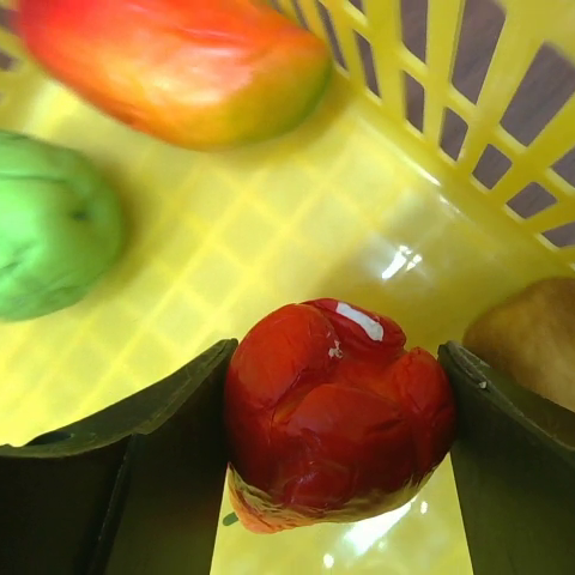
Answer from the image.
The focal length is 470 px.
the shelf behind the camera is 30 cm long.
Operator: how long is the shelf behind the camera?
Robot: the shelf behind the camera is 30 cm long.
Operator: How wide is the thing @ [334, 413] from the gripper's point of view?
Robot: ~2.1 inches
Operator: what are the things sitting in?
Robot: a yellow plastic basket
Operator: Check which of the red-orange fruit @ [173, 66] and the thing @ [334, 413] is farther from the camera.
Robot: The red-orange fruit
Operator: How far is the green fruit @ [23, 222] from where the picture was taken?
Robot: ~5.7 inches
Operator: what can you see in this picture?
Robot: a wrinkled red object, a red and green mango-like fruit, a round green item, a brown item, a yellow basket and dark gripper jaws
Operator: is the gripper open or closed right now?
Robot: it's partly closed, with its jaws around a wrinkled red object.
